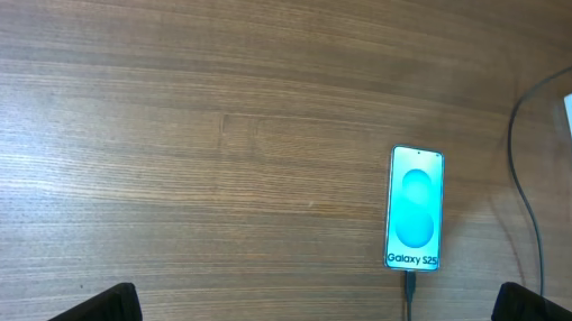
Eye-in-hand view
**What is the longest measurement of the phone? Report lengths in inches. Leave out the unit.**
5.7

